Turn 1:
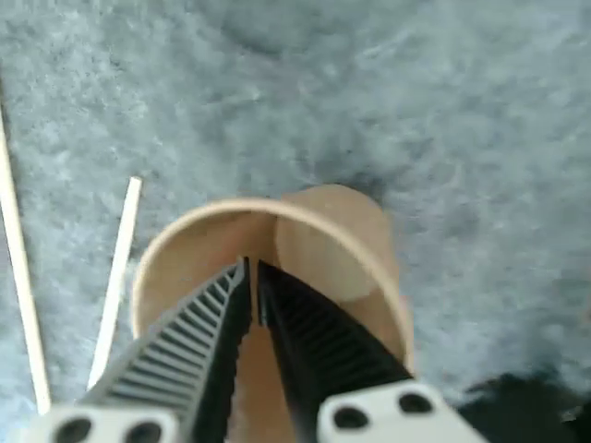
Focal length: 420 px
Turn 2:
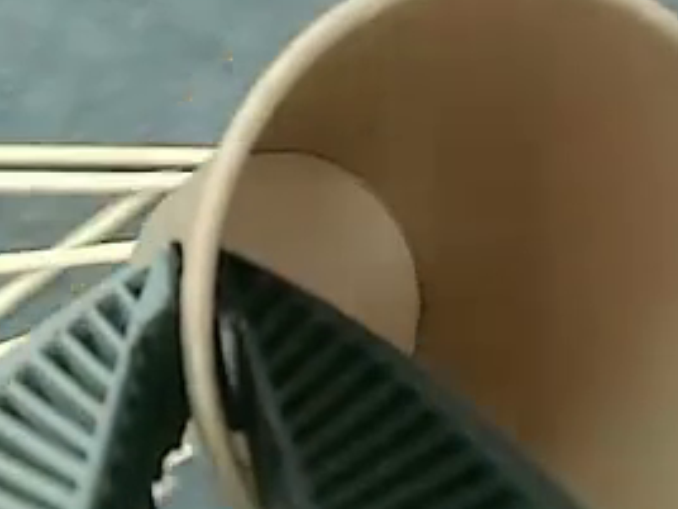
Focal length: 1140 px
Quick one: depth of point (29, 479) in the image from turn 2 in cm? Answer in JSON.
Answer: {"estimate_cm": 9.6}
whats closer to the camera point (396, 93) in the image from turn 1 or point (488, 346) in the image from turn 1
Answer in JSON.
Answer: {"estimate": "point (396, 93) in the image from turn 1"}
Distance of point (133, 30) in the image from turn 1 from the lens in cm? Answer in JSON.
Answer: {"estimate_cm": 15.6}
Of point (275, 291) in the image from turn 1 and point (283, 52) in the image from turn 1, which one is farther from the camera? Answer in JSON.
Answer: {"estimate": "point (283, 52) in the image from turn 1"}
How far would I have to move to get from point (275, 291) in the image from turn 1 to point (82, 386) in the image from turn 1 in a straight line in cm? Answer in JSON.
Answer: {"estimate_cm": 17.0}
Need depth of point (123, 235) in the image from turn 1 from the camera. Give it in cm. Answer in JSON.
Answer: {"estimate_cm": 18.9}
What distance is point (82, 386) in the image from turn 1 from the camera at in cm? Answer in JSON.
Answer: {"estimate_cm": 22.7}
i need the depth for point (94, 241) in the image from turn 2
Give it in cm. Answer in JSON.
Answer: {"estimate_cm": 33.7}
